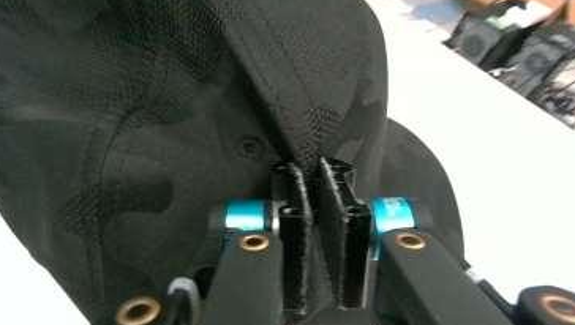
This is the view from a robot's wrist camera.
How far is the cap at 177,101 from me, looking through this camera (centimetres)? around 10 centimetres
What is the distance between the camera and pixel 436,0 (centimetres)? around 250 centimetres
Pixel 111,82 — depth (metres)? around 0.10 metres
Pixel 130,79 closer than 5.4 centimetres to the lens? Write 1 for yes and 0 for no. 0
